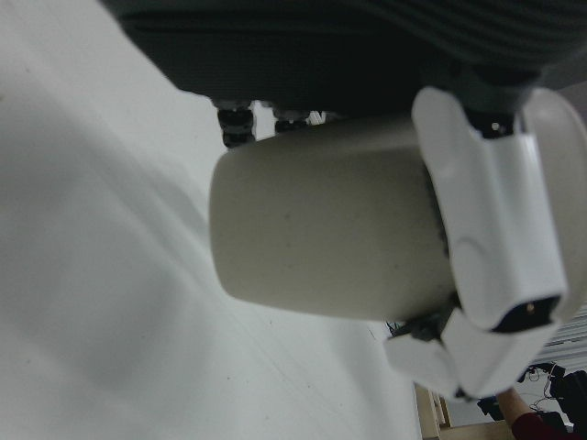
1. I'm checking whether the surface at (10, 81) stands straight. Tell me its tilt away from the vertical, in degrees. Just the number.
90
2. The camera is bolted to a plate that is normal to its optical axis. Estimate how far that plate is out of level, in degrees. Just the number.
73
